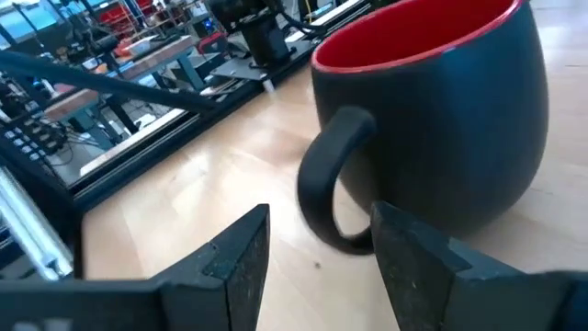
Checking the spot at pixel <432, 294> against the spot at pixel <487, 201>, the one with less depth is the spot at pixel <432, 294>.
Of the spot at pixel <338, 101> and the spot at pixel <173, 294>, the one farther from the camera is the spot at pixel <338, 101>.
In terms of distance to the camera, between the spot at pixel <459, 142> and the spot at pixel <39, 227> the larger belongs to the spot at pixel <39, 227>.
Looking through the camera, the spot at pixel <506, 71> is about 10.1cm away.
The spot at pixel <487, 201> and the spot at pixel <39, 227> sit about 36.2cm from each other.
